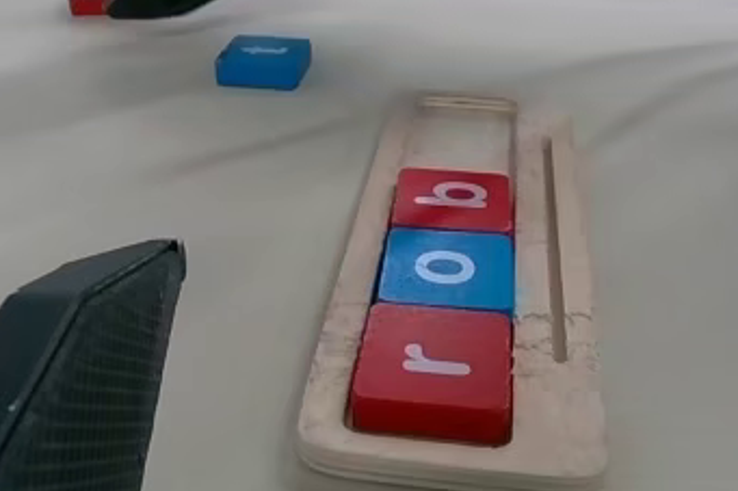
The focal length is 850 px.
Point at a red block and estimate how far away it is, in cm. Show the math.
Pixel: (436, 364)
Endpoints: (357, 367), (508, 380)
Size in the image = √((508 − 357)² + (380 − 367)²) = 152 px
Physical size ≈ 2.9 cm
Distance = focal length × physical size / size in the image = 850 × 2.9 / 152 = 16.2 cm
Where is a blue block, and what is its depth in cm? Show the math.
Pixel: (453, 271)
Endpoints: (384, 262), (514, 274)
Size in the image = √((514 − 384)² + (274 − 262)²) = 131 px
Physical size ≈ 2.9 cm
Distance = focal length × physical size / size in the image = 850 × 2.9 / 131 = 18.8 cm
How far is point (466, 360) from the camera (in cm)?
16.6
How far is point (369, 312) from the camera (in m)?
0.18
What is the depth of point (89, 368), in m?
0.07
